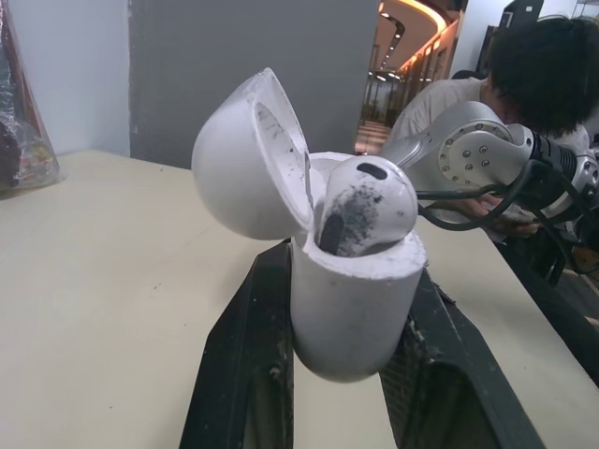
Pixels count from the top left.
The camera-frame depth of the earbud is 6 cm.
